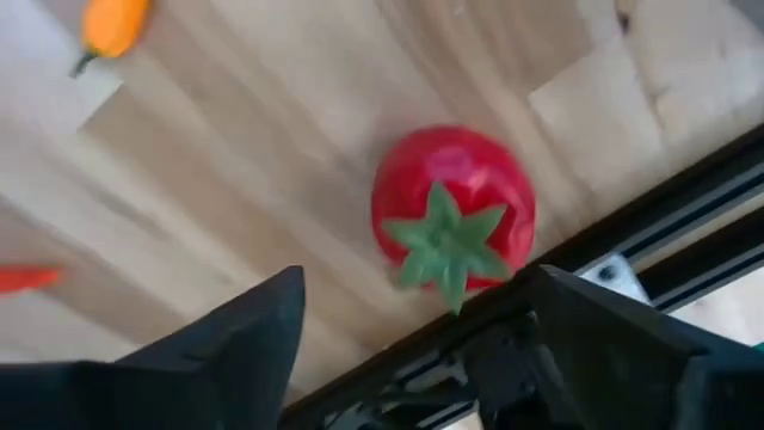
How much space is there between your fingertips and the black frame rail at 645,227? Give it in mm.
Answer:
151
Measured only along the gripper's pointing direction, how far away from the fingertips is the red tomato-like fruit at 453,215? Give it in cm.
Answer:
3.1
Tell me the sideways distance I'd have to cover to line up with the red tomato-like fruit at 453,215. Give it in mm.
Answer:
right: 11
